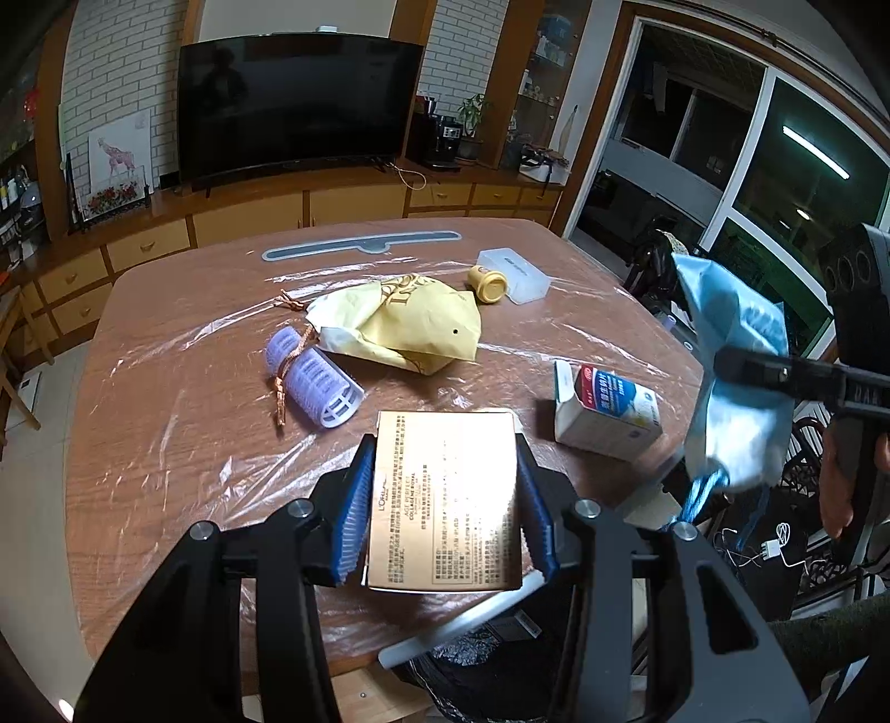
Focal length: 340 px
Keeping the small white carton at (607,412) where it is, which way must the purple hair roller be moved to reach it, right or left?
right
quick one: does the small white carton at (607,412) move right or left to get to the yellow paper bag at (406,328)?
left
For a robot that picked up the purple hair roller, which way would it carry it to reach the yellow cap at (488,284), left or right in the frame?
right
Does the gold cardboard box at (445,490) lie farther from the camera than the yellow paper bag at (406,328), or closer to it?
closer
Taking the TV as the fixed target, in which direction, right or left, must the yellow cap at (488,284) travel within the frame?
left
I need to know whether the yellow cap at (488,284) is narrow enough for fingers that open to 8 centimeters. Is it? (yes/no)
yes
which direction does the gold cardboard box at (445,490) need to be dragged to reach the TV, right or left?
left
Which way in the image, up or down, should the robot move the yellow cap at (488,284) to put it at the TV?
up
